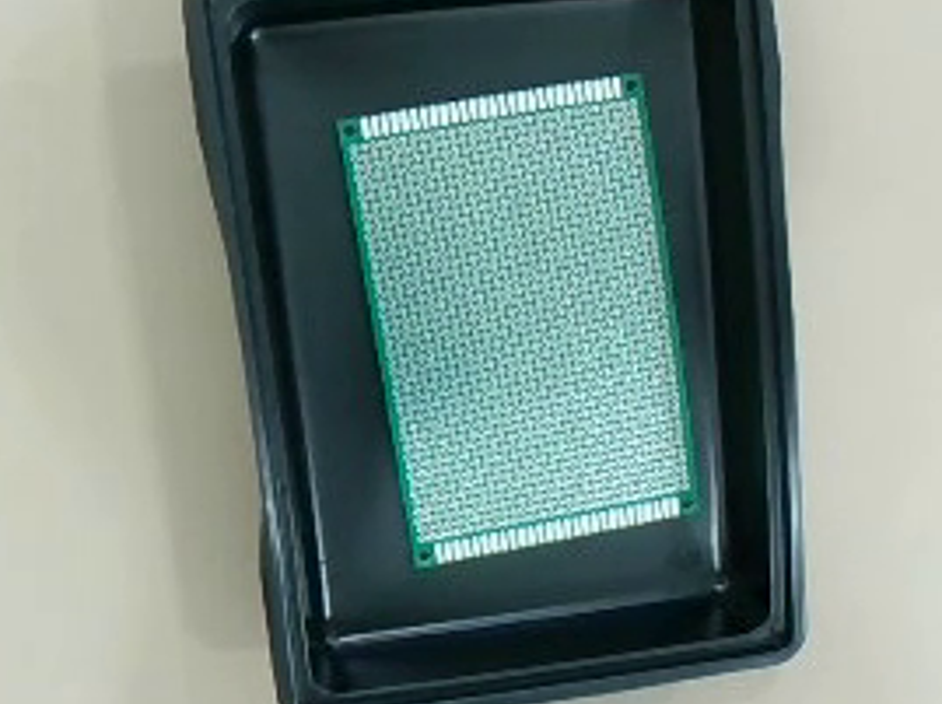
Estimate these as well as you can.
Query: What's the camera depth reading for the thin speckled pale green BCB?
[A] 16.0 cm
[B] 32.5 cm
Result: [B] 32.5 cm
Query: Set the gripper width for the thin speckled pale green BCB: how wide is it?
[A] 72.0 cm
[B] 16.5 cm
[C] 7.9 cm
[D] 34.5 cm
Result: [C] 7.9 cm
Query: How long is the thin speckled pale green BCB from one end to the other?
[A] 4.3 cm
[B] 12.0 cm
[C] 20.1 cm
[D] 7.2 cm
Result: [B] 12.0 cm
